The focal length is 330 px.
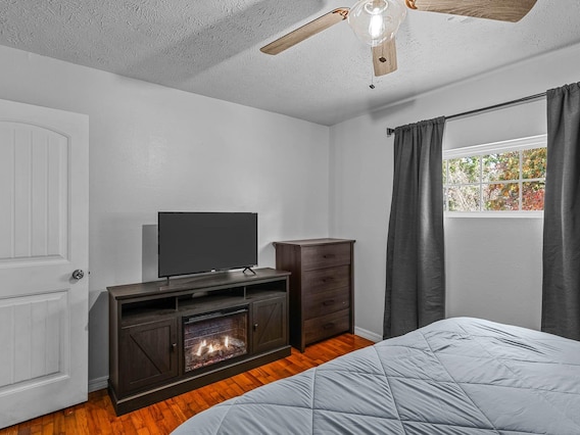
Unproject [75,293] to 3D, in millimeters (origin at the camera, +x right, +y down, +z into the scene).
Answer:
(-1558, 551, 2380)

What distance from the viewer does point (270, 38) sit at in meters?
2.16

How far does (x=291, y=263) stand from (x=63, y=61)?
2603 millimetres

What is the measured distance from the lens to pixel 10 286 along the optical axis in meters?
2.16

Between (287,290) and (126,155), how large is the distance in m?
1.91

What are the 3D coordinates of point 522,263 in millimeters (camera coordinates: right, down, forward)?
(1810, 362, 2526)

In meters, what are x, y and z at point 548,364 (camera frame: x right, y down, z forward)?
(1.10, 0.62, 1.38)

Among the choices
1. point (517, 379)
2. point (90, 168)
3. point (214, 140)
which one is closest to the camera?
point (517, 379)

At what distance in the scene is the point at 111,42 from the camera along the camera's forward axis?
2.21 meters

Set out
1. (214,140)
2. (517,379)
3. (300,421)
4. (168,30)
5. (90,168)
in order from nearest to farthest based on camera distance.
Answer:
(300,421)
(517,379)
(168,30)
(90,168)
(214,140)

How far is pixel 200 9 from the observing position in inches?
73.3

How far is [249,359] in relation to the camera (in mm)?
2949

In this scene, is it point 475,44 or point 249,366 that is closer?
point 475,44

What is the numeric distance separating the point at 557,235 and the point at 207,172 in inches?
114

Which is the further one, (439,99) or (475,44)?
(439,99)

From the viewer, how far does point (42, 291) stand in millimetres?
2260

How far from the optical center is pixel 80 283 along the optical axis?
2397 millimetres

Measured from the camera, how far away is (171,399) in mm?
2481

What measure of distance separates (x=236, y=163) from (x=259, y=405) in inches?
104

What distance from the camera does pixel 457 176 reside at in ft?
10.00

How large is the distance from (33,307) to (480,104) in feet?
12.3

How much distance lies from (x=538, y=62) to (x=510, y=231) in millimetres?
1286

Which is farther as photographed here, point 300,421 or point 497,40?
point 497,40
